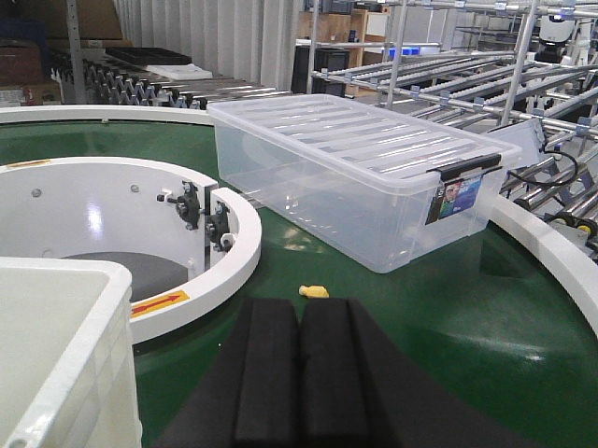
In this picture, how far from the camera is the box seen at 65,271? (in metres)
0.310m, roughly.
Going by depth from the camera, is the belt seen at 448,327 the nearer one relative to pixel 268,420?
no
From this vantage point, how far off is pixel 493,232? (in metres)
0.911m from the camera.
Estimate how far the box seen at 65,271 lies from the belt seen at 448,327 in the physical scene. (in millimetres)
About 504mm.
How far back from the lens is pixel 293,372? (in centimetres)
It's 9.0cm away.
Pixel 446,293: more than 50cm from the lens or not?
yes
